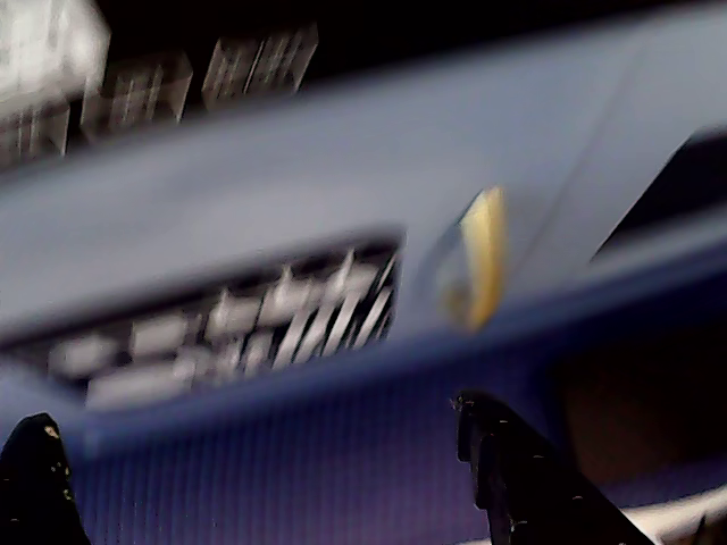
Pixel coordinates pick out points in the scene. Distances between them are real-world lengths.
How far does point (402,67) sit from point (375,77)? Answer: Approx. 11 millimetres
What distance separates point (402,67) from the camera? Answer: Approx. 274 millimetres
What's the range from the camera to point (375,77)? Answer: Approx. 274 millimetres
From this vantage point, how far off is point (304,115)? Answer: Approx. 282 millimetres
